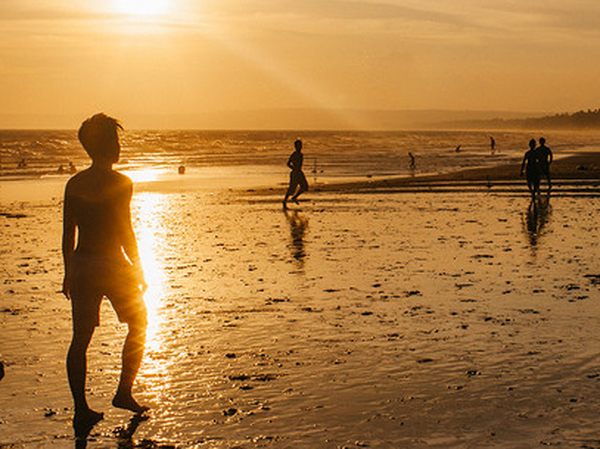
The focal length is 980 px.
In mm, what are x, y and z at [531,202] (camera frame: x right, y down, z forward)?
(7034, -711, 29456)

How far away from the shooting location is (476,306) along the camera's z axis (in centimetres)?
1179

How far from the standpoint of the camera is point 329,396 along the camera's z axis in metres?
7.93

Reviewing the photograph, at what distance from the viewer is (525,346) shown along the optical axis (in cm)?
936

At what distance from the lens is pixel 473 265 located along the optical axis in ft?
51.2

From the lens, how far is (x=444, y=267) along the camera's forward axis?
51.4ft

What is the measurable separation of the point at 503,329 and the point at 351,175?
46.6 m

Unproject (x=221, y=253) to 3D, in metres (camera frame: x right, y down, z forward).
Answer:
(-1.44, 0.58, 19.33)

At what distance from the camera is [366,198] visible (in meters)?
35.2

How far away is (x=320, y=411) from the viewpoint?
7.49 meters

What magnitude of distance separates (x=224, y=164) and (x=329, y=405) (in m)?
71.6

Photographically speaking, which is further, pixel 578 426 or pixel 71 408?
pixel 71 408

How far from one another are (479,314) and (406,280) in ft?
10.2

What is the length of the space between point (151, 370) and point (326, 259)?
27.1 ft

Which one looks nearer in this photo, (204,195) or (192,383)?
(192,383)

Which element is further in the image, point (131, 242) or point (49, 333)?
point (49, 333)

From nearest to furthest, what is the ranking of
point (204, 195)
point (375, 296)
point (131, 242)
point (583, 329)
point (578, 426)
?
point (578, 426)
point (131, 242)
point (583, 329)
point (375, 296)
point (204, 195)

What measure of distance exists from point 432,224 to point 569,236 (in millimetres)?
4680

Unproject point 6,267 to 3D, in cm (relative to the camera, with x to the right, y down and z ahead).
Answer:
(-506, 79, 1856)

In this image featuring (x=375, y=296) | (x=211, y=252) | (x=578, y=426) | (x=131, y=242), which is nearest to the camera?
(x=578, y=426)

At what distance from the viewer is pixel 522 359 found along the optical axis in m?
8.79

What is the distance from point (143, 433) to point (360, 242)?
13.2 meters

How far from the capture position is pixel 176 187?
48259 mm
